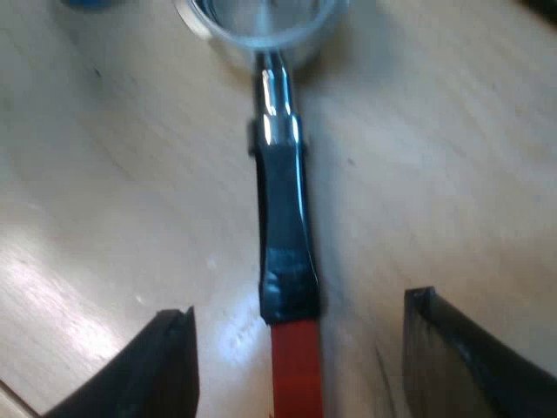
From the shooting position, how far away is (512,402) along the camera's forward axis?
7.4 centimetres

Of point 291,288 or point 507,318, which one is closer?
point 291,288

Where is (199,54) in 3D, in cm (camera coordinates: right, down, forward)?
(-4.2, -8.0, 26.0)

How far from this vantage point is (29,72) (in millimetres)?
261

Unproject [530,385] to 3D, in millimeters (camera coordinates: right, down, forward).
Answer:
(35, 24, 78)

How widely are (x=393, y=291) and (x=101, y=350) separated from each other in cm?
13.4

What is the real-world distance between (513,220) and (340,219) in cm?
7.8

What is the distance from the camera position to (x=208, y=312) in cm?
24.2

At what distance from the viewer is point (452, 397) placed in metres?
0.094

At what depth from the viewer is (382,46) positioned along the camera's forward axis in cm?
25.8

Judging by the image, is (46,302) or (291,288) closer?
(291,288)

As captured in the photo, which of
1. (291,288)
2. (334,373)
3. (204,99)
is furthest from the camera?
(204,99)

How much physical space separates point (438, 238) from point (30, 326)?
0.189 meters

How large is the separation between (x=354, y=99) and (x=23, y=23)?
168mm

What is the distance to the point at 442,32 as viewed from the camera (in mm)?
258

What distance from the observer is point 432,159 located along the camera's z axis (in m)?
0.250

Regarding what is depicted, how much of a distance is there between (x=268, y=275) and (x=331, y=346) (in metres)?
0.049

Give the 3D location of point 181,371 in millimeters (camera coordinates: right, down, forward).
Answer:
(-21, 31, 109)

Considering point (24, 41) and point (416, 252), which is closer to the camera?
point (416, 252)

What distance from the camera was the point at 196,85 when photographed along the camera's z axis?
258mm

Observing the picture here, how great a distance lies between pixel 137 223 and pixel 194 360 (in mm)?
138

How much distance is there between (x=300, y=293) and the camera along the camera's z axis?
0.214 meters

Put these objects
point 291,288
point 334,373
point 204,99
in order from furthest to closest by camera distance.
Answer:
point 204,99
point 334,373
point 291,288
